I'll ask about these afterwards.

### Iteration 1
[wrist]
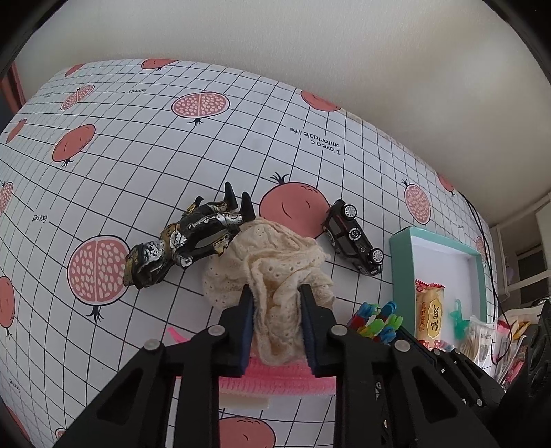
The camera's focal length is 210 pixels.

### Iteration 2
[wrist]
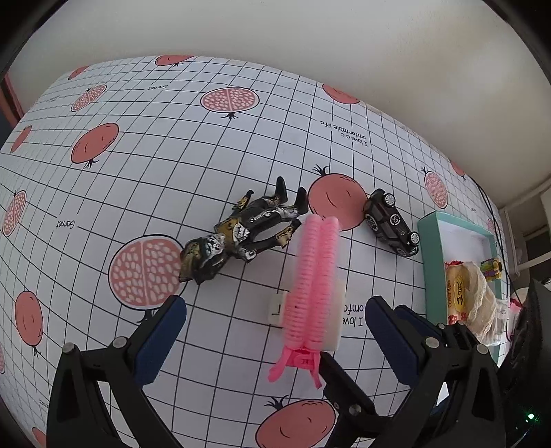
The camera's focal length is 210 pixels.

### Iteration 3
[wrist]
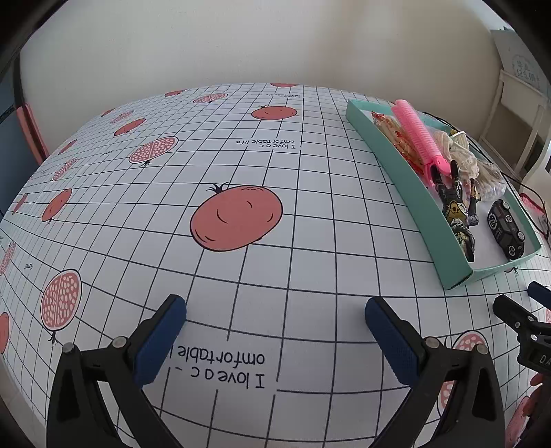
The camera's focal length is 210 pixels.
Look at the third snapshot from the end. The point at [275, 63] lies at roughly 11.1 inches from the camera.
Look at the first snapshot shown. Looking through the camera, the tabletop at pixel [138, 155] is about 6.8 inches away.
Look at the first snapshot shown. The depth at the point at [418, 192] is 10.5 inches.
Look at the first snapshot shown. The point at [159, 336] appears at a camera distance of 5.1 inches.
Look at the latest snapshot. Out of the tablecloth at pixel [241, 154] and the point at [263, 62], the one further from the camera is the point at [263, 62].
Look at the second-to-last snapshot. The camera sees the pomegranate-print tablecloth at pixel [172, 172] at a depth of 6.9 inches.
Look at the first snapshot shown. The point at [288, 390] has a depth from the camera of 3.9 inches.
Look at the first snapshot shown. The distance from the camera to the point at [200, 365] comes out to 2.4 inches.
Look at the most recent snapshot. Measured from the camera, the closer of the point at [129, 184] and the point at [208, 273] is the point at [208, 273].
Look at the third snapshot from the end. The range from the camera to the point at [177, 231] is 5.1 inches.
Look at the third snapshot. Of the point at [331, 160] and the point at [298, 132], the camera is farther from the point at [298, 132].
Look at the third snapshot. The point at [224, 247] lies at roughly 5.6 inches from the camera.
